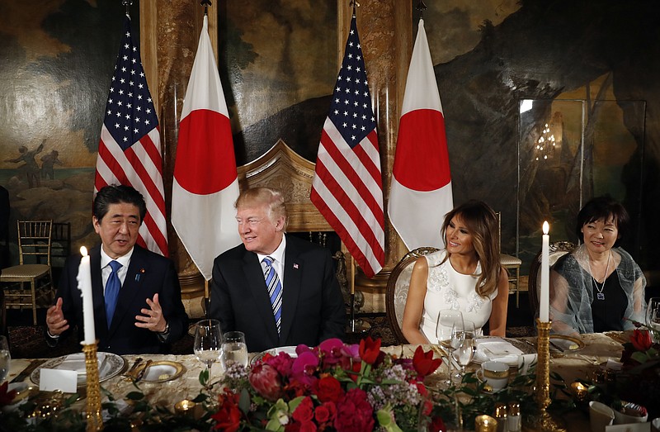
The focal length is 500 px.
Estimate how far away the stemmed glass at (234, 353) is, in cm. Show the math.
Edge pixels: (226, 332), (226, 370)
True span across the view ≈ 12.7 cm
Span in pixels = 370 - 332 = 38 px
Depth = focal length * true span / span in pixels = 500 * 12.7 / 38 = 167.1 cm
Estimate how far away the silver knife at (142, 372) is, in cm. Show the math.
Edge pixels: (150, 359), (135, 383)
True span across the view ≈ 10.9 cm
Span in pixels = sqrt((150 - 135)^2 + (383 - 359)^2) = 28 px
Depth = focal length * true span / span in pixels = 500 * 10.9 / 28 = 194.6 cm
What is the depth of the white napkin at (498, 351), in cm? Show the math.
Edge pixels: (474, 350), (523, 353)
True span across the view ≈ 20.5 cm
Span in pixels = sqrt((523 - 474)^2 + (353 - 350)^2) = 49 px
Depth = focal length * true span / span in pixels = 500 * 20.5 / 49 = 209.2 cm
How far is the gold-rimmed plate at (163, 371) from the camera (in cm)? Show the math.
Edge pixels: (142, 370), (185, 370)
True span across the view ≈ 17.1 cm
Span in pixels = 185 - 142 = 43 px
Depth = focal length * true span / span in pixels = 500 * 17.1 / 43 = 198.8 cm
